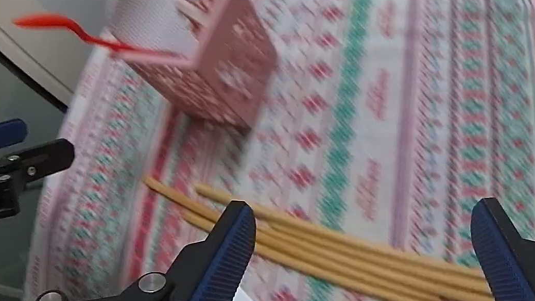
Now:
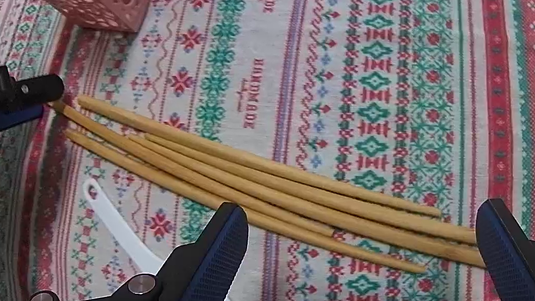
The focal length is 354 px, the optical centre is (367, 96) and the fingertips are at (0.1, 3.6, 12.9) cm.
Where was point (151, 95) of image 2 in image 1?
[273, 188]
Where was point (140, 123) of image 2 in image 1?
[264, 214]
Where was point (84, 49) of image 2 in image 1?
[195, 139]
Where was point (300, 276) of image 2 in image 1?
out of view
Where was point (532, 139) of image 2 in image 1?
out of view
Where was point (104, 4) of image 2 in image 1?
[229, 106]
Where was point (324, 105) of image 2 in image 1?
[433, 201]
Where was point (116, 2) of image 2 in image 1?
[239, 103]
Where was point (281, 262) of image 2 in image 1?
out of view
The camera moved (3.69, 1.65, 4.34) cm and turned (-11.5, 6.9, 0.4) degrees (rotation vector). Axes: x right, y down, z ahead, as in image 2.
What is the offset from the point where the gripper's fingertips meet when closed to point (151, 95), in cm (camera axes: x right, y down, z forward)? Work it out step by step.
In image 1: (273, 188)
Lens distortion: too large to triangulate
Estimated depth ≈ 18.2 cm
Right of the camera ≈ -12.8 cm
Down from the camera ≈ -0.1 cm
From the fingertips = (right, down, depth) − fingertips = (-12.8, -0.1, 18.2) − (0.1, 3.6, 12.9) = (-12.9, -3.7, 5.3) cm
Between the fingers? no
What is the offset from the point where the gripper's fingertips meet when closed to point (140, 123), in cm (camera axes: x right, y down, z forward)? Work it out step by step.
In image 1: (264, 214)
Lens distortion: too large to triangulate
Estimated depth ≈ 17.4 cm
Right of the camera ≈ -13.1 cm
Down from the camera ≈ 1.6 cm
From the fingertips = (right, down, depth) − fingertips = (-13.1, 1.6, 17.4) − (0.1, 3.6, 12.9) = (-13.2, -2.0, 4.5) cm
Between the fingers? no
